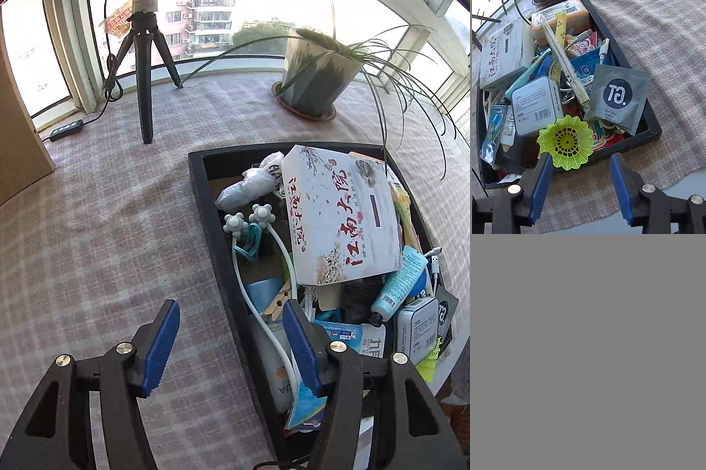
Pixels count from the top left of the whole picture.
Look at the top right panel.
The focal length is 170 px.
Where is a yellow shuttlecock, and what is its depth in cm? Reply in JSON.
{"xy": [567, 142], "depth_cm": 19.8}
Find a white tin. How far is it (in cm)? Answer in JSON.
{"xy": [536, 105], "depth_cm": 21.3}
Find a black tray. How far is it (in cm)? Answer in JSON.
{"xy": [638, 141], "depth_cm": 18.3}
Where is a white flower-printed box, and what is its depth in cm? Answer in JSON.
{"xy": [503, 58], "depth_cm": 27.3}
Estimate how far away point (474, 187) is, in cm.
34.8
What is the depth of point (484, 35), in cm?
55.5
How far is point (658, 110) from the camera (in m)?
0.22
